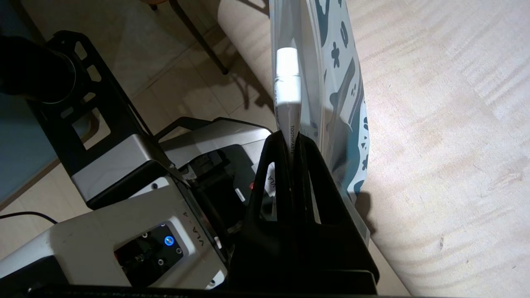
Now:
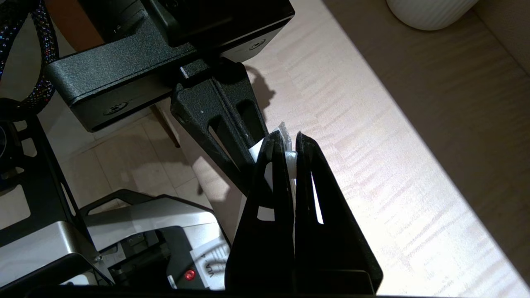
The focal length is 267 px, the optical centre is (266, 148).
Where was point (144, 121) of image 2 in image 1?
[189, 52]
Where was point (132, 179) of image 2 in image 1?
[189, 111]
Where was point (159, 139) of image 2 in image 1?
[206, 69]
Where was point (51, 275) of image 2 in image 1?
[139, 180]
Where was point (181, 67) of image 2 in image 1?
moved
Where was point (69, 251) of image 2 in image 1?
[147, 158]
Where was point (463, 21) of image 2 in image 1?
out of view
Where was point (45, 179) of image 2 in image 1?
[114, 100]
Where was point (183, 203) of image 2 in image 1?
[238, 122]
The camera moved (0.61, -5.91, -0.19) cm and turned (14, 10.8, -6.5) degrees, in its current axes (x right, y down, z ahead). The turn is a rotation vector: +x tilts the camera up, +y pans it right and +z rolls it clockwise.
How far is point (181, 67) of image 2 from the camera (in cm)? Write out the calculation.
Match in image 1: it moved, so can't triangulate
Estimated depth ≈ 11.3 cm
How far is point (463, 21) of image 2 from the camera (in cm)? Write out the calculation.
Match in image 1: out of view, so can't triangulate
Estimated depth ≈ 30.3 cm
